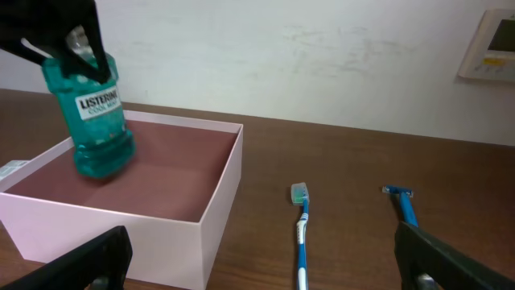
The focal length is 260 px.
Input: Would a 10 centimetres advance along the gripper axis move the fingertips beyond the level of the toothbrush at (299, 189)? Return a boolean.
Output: false
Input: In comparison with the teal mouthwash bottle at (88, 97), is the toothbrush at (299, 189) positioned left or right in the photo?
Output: right
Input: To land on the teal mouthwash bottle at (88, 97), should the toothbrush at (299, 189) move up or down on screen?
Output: up
